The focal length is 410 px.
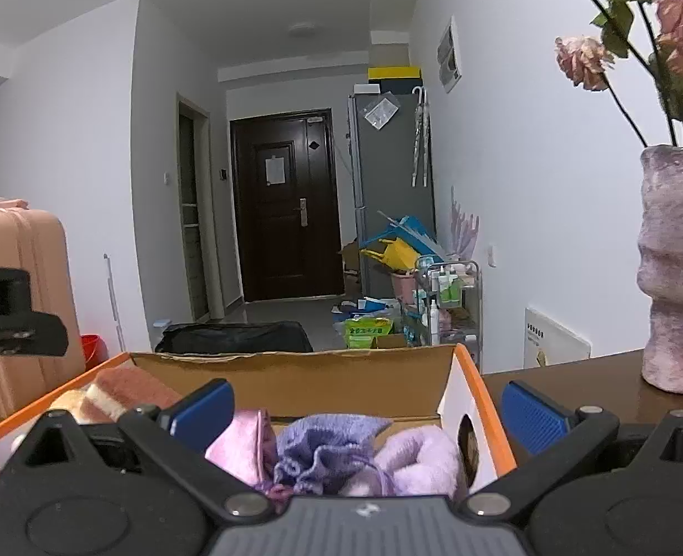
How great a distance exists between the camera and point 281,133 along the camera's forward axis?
4.534 metres

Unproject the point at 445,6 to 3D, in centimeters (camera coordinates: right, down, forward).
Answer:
(53.8, -148.5, 185.1)

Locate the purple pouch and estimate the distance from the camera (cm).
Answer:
(324, 446), 18.2 cm

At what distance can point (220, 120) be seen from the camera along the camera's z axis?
168.69 inches

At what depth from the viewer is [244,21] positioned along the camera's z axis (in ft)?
10.142

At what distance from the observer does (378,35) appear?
325.6cm

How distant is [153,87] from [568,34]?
283.9 centimetres

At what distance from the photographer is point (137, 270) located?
2495 millimetres

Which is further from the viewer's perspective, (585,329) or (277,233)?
(277,233)

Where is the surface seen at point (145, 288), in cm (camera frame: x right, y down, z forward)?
(-133.8, 6.6, 258.7)

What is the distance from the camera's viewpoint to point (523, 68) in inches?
43.41

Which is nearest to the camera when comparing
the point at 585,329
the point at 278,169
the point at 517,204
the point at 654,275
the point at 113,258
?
the point at 654,275

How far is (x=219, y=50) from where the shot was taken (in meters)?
3.630

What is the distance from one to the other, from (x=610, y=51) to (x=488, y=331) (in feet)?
5.363

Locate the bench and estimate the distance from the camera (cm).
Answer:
[600, 380], 36.6 cm

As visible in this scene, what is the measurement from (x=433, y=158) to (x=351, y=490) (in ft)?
9.159

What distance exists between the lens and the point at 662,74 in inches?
9.51

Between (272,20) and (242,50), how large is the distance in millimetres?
712

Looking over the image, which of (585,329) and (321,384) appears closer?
(321,384)
